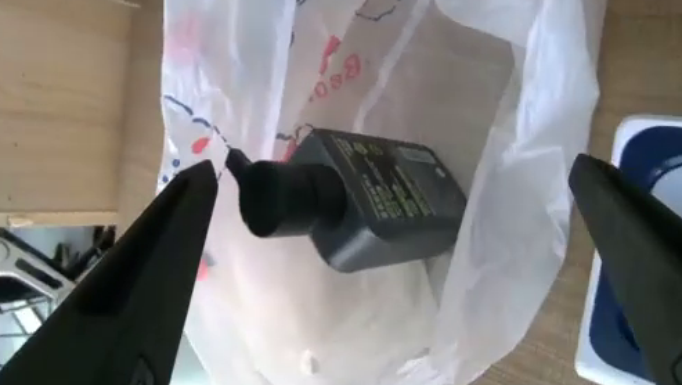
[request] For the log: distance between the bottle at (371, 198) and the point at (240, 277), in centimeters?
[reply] 13
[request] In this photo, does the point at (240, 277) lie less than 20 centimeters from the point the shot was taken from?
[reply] no
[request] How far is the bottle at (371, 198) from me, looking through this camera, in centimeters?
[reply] 20
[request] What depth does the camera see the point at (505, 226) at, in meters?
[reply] 0.19
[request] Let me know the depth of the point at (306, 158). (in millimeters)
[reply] 205
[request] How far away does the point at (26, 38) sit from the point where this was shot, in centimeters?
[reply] 49
